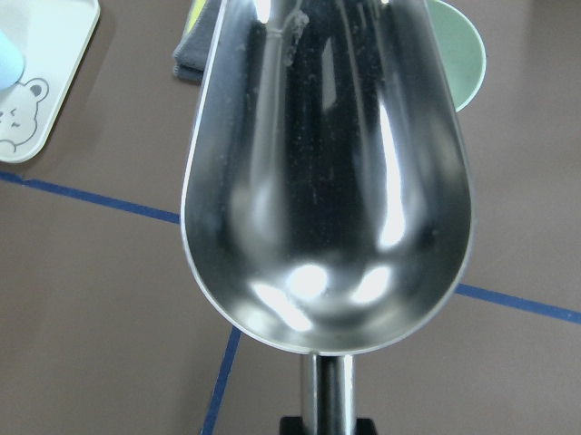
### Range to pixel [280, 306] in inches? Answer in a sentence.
Pixel [280, 306] sits about 6.7 in away.

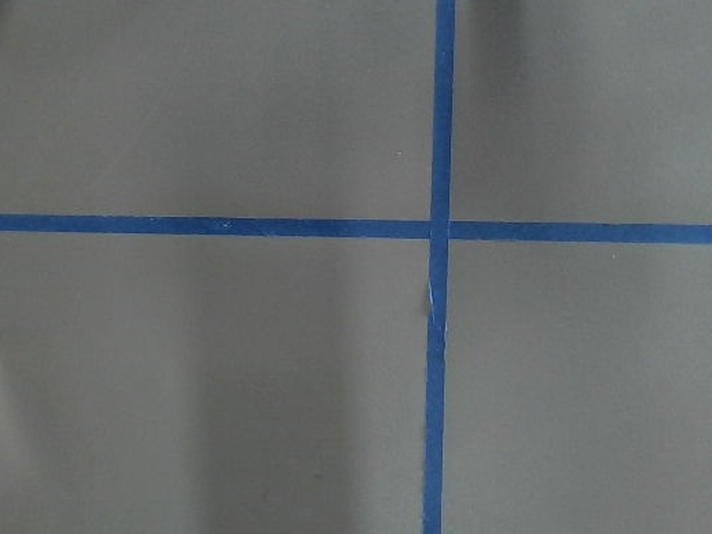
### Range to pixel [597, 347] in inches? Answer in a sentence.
Pixel [597, 347] sits about 13.4 in away.

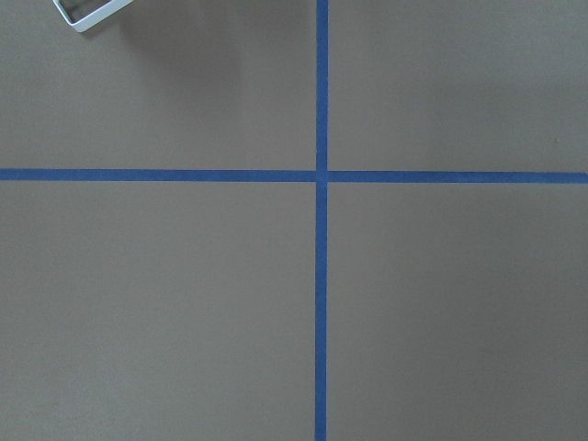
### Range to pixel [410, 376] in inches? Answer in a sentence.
Pixel [410, 376] sits about 14.7 in away.

